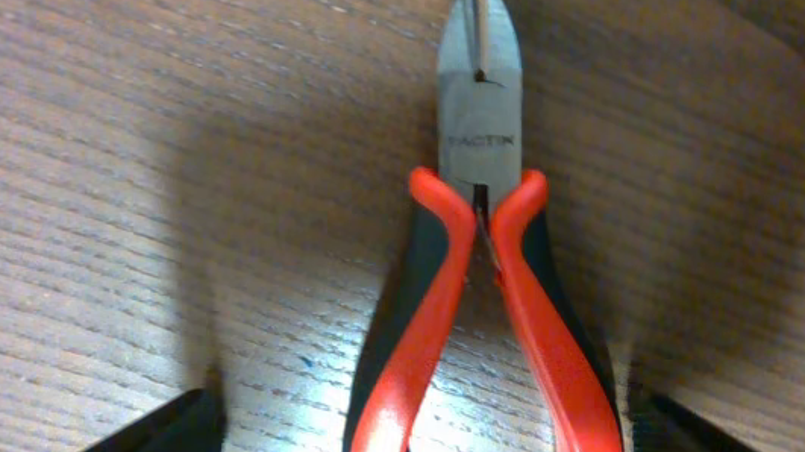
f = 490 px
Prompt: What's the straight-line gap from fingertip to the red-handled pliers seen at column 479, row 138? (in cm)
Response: About 5.5 centimeters.

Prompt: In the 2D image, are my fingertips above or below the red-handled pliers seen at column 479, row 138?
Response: Below.

